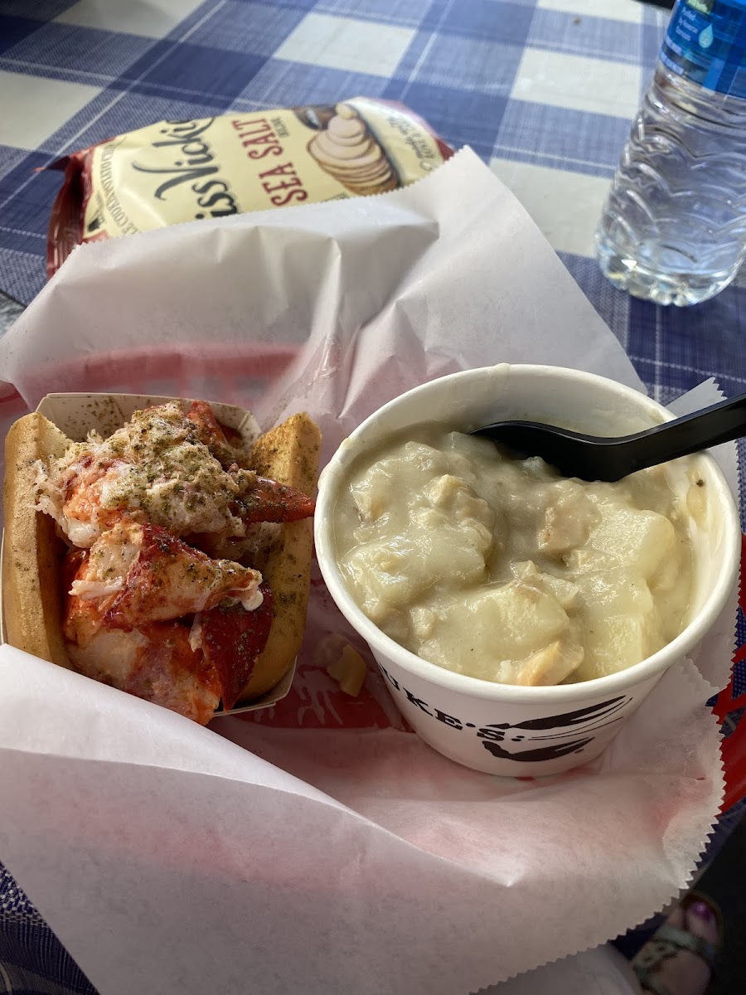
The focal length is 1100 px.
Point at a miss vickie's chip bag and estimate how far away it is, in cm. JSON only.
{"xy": [238, 168], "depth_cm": 45.6}
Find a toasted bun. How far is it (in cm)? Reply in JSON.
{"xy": [287, 546], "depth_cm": 34.6}
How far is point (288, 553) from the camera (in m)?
0.345
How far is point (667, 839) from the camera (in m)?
0.301
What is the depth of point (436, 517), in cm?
30.7
